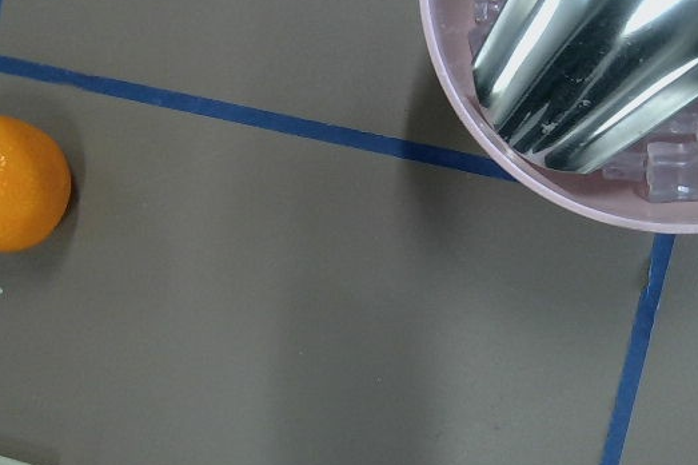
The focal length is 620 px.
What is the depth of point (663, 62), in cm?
25.4
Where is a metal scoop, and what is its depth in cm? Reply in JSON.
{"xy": [631, 12], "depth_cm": 25.3}
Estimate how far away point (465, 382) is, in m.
0.343
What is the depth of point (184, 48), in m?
0.352
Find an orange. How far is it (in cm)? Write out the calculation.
Position in the image: (23, 170)
Opposite edges: (24, 123), (24, 247)
Size in the image = 247 − 123 = 124 px
True size ≈ 6.7 cm
Distance from the camera = focal length × true size ÷ size in the image = 620 × 6.7 ÷ 124 = 33.5 cm
